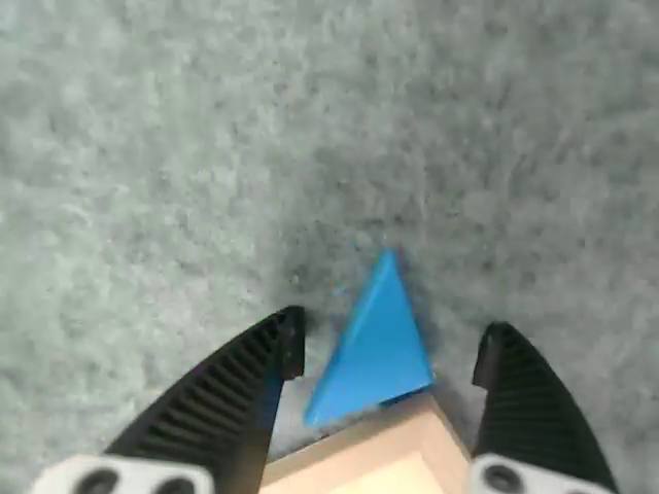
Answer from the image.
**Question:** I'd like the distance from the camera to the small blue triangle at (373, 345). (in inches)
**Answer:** 5.0 inches

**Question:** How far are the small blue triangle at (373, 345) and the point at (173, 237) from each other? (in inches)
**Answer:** 2.4 inches

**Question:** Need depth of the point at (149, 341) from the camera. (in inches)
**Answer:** 5.4 inches

